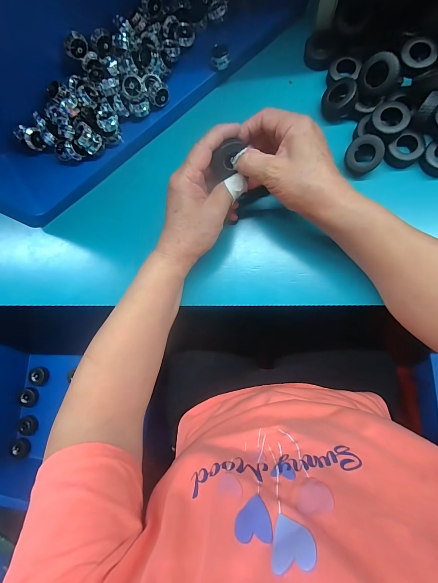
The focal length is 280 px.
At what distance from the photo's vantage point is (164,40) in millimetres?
340

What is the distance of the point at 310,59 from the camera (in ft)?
1.13

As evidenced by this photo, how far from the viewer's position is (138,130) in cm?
35.0

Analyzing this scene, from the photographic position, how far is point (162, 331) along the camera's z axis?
299 millimetres

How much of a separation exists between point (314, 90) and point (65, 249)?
0.38 metres

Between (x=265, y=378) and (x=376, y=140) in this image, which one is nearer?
(x=376, y=140)

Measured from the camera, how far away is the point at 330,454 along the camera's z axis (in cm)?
24.6

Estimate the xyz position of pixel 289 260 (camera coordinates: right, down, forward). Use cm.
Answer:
(8.1, -3.6, 32.0)

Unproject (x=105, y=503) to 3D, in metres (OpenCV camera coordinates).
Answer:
(-0.089, 0.167, 0.217)

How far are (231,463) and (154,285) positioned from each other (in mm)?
182

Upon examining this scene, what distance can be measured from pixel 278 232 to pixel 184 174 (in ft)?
0.42

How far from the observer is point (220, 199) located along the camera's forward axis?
27.7 centimetres

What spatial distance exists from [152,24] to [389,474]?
1.728ft

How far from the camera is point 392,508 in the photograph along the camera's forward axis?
0.19m

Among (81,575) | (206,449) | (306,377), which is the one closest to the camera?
(81,575)

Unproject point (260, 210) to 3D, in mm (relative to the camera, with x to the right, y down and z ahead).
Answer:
(48, -95, 325)

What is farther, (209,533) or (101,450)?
(101,450)

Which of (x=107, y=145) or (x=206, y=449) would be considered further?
(x=107, y=145)

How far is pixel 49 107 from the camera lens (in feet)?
1.13

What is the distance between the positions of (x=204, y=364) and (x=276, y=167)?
16.12 inches

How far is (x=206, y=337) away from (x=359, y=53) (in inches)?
19.16

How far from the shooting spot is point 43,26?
0.33 meters

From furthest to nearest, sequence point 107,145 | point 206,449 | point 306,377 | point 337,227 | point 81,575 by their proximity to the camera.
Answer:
point 306,377 > point 107,145 > point 206,449 > point 337,227 > point 81,575
